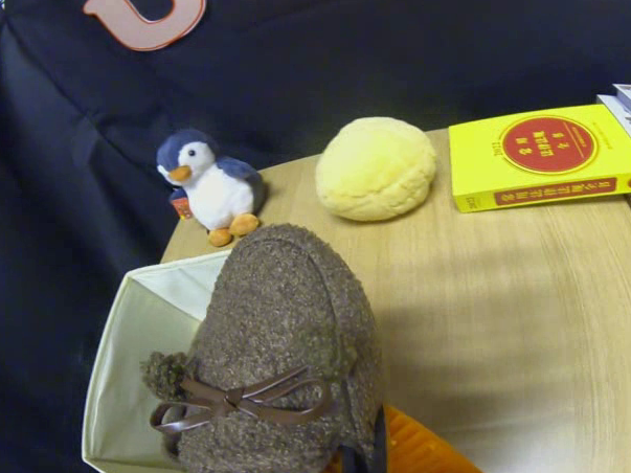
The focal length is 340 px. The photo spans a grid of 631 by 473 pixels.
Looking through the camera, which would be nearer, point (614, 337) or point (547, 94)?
point (614, 337)

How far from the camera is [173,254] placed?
2.297ft

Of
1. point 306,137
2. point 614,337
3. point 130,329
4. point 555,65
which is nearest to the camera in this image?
point 614,337

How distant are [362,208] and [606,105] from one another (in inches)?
17.95

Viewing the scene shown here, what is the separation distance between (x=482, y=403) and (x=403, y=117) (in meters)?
0.583

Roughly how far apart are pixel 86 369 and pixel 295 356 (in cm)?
91.7

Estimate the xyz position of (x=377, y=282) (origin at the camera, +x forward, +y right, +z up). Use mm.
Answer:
(431, 79, -67)

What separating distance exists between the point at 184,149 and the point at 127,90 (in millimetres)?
504

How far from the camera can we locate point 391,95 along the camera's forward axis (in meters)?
0.598

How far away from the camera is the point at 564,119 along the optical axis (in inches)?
15.24

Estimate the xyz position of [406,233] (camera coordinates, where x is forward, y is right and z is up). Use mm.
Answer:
(459, 124, 5)

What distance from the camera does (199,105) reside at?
0.773 meters

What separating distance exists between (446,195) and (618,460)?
0.451 metres

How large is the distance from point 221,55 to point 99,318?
826 millimetres

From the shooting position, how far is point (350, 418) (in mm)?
103

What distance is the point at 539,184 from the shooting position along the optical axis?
0.351 metres

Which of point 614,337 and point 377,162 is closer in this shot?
point 614,337

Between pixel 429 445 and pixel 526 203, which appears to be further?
pixel 526 203

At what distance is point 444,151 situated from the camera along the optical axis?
0.523 meters

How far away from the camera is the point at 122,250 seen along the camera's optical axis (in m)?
0.930

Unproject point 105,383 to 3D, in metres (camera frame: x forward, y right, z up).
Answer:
(0.304, -0.249, -0.178)

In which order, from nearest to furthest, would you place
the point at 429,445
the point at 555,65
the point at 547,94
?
the point at 429,445
the point at 555,65
the point at 547,94

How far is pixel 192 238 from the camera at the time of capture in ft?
2.305
